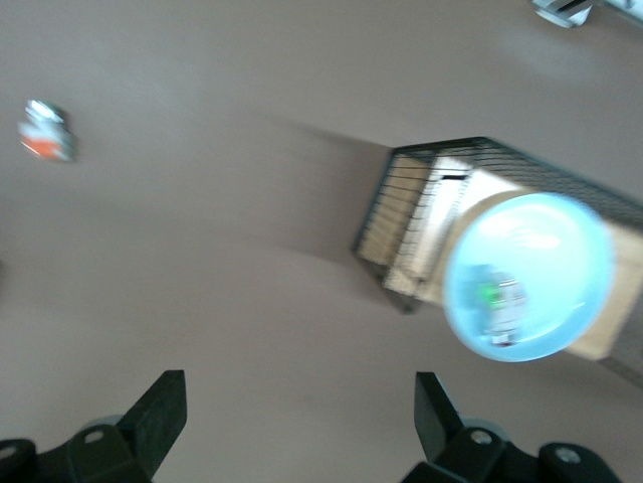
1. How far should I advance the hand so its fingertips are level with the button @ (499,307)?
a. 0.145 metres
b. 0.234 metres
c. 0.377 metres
b. 0.234 metres
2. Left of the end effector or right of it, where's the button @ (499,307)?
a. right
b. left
a. right
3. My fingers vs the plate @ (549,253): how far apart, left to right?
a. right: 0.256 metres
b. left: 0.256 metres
a. right: 0.256 metres
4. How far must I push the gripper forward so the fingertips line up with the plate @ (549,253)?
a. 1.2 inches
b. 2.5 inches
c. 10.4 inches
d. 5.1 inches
c. 10.4 inches
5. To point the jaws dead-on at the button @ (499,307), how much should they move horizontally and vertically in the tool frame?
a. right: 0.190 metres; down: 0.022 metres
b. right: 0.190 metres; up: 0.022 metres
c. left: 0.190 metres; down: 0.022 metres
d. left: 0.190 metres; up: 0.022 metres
a. right: 0.190 metres; down: 0.022 metres
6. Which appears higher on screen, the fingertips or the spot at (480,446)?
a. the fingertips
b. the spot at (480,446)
a. the fingertips
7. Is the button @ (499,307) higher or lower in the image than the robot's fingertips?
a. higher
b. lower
a. higher
